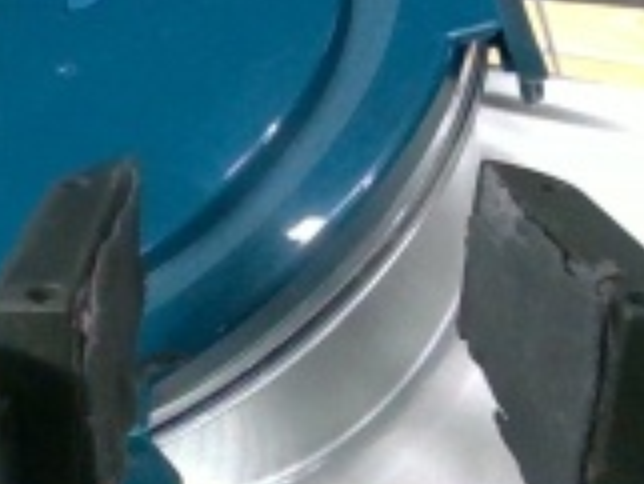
Of pixel (122, 170) and the container near (314, 314), the one in front from the camera's view is pixel (122, 170).
The distance from the container near (314, 314) to pixel (30, 342) is 6cm.
Along the camera's viewing axis, pixel (606, 118) is 20cm out.
Pixel (30, 342) has a depth from the camera of 7cm.
Pixel (306, 18) sits 14cm from the camera.
